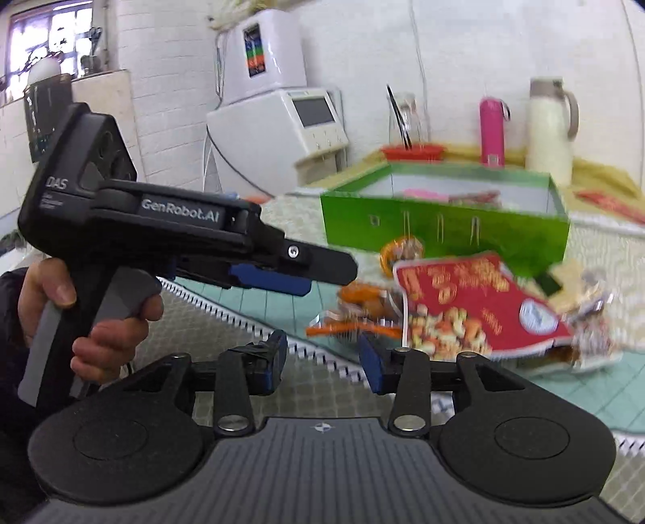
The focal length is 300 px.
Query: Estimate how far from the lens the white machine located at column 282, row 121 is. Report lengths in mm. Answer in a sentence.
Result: It's about 785 mm away.
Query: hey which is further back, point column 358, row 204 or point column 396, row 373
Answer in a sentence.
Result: I'd go with point column 358, row 204.
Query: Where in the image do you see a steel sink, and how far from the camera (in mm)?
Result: I can't spot any steel sink.
